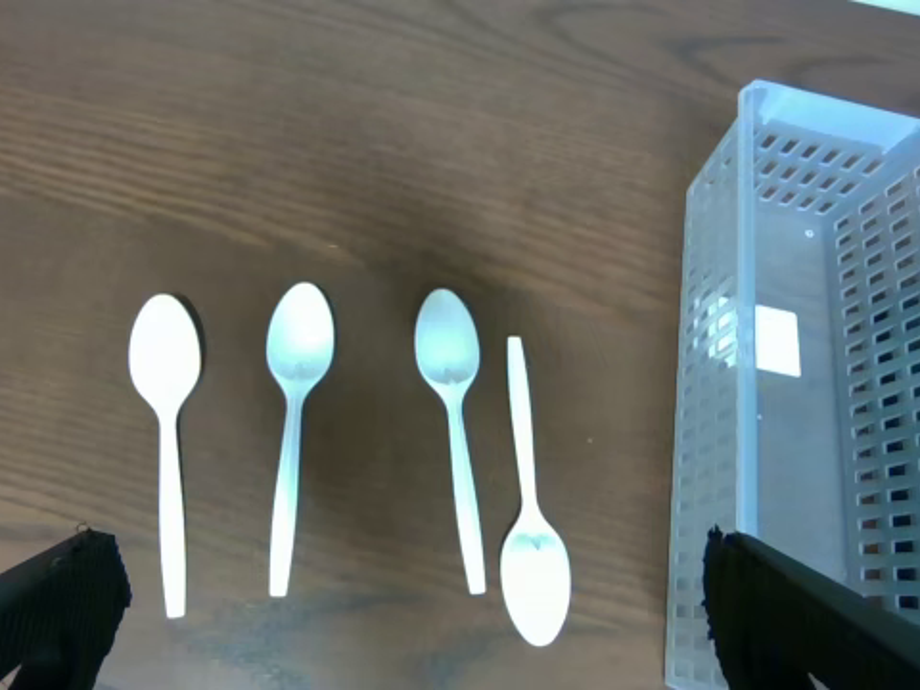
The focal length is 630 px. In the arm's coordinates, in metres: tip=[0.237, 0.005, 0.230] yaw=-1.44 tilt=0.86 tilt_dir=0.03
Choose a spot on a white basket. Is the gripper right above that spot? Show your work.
White basket: at (844, 439)
Spot straight below the gripper: (348, 592)
Offset right in the picture ≈ 0.292 m
Offset up in the picture ≈ 0.089 m
Picture right, in the arm's axes = (cos(yaw), sin(yaw)) = (cos(-1.44), sin(-1.44)) = (0.130, -0.991)
Picture up, in the arm's axes = (-sin(yaw), cos(yaw)) = (0.991, 0.130)
Move = offset right × picture right + offset up × picture up = 0.292 × (0.130, -0.991) + 0.089 × (0.991, 0.130) = (0.126, -0.278) m
Target = tip + move = (0.237, 0.005) + (0.126, -0.278) = (0.363, -0.273) m
Length of the move = √(0.126² + (-0.278)²) = 0.305 m
Lined up (within 0.02 m)? 0.305 ≥ 0.02, so no
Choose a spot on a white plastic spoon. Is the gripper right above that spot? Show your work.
White plastic spoon: at (165, 351)
Spot straight below the gripper: (348, 592)
Offset right in the picture ≈ -0.107 m
Offset up in the picture ≈ 0.122 m
Picture right, in the arm's axes = (cos(yaw), sin(yaw)) = (cos(-1.44), sin(-1.44)) = (0.130, -0.991)
Picture up, in the arm's axes = (-sin(yaw), cos(yaw)) = (0.991, 0.130)
Move = offset right × picture right + offset up × picture up = -0.107 × (0.130, -0.991) + 0.122 × (0.991, 0.130) = (0.107, 0.122) m
Target = tip + move = (0.237, 0.005) + (0.107, 0.122) = (0.344, 0.127) m
Length of the move = √(0.107² + 0.122²) = 0.162 m
Lined up (within 0.02 m)? 0.162 ≥ 0.02, so no
